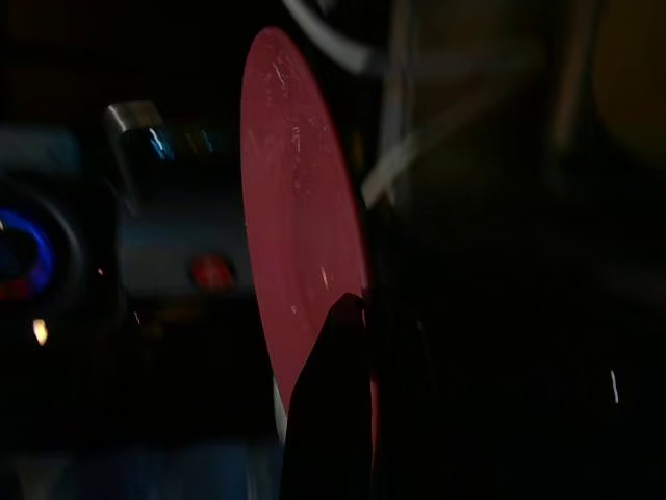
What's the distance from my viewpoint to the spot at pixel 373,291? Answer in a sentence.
The spot at pixel 373,291 sits about 3.8 in away.

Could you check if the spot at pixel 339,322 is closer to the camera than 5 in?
yes

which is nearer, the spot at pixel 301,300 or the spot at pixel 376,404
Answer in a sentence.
It's the spot at pixel 376,404.

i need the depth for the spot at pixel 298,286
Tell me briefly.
Roughly 8.2 in.

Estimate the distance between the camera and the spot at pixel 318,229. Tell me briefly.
6.9 in from the camera.

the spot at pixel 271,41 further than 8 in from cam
no

